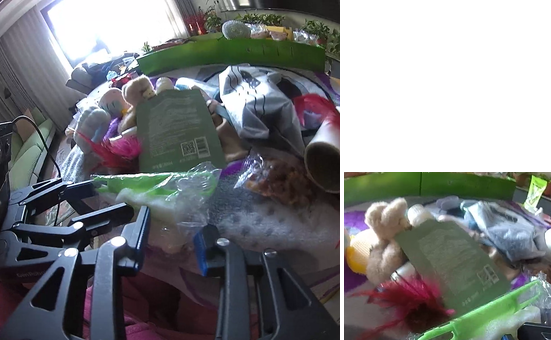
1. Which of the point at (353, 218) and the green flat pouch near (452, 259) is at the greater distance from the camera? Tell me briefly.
The point at (353, 218) is more distant.
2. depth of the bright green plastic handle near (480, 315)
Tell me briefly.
Depth: 11.5 centimeters.
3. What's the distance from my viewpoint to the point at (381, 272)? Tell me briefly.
Maybe 14.4 centimeters.
